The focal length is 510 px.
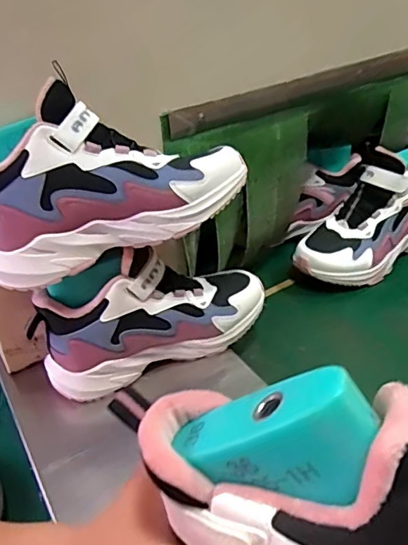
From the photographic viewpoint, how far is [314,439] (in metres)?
0.189

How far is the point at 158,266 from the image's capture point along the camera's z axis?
1.647 ft

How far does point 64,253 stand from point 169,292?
0.406 feet

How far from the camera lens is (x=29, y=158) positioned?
15.98 inches

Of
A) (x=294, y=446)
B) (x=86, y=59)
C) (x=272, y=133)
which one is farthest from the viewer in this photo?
(x=272, y=133)

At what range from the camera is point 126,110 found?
1.843 feet

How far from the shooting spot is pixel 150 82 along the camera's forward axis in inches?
21.10

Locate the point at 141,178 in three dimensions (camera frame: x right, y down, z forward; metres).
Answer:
(-0.054, -0.081, 0.433)

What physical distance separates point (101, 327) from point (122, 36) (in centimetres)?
27.0

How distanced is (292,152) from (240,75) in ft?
0.365

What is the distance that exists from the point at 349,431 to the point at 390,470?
0.058 ft

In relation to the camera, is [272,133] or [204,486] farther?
[272,133]

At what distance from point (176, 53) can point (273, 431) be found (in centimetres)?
43.3

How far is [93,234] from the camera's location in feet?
1.436

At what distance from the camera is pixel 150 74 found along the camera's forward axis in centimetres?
52.3

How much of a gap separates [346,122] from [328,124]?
0.035 metres

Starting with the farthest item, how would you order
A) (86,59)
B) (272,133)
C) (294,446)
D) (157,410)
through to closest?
(272,133) → (86,59) → (157,410) → (294,446)

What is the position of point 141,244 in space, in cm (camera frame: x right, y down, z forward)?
(-5.7, -2.5, 45.7)

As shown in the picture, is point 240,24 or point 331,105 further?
point 331,105

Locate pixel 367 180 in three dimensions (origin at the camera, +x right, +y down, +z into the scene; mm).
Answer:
(218, -124, 691)

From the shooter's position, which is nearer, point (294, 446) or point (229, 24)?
point (294, 446)

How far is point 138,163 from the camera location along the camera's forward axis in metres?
0.435

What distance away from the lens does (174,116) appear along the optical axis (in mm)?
523
